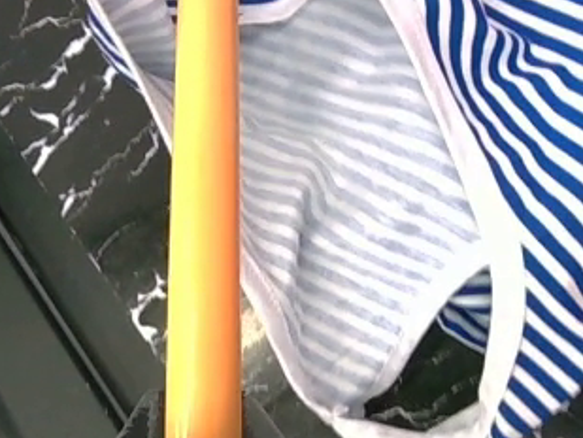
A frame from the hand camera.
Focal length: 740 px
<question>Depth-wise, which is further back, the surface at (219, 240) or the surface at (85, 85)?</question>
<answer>The surface at (85, 85) is deeper.</answer>
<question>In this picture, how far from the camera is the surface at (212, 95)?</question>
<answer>Its depth is about 12.7 centimetres.</answer>
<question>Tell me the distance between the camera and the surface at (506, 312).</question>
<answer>Somewhere near 28.2 centimetres.</answer>
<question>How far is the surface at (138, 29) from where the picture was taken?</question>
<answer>Estimated at 27.1 centimetres.</answer>
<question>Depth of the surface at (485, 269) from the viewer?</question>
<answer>Somewhere near 30.9 centimetres.</answer>
